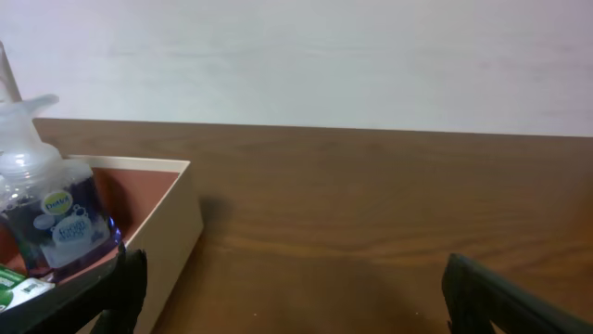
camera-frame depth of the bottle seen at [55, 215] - 26.3 cm
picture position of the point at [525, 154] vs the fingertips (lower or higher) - higher
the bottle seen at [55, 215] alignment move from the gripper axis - left by 21.2 cm / down by 7.8 cm
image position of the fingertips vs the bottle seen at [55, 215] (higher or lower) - lower
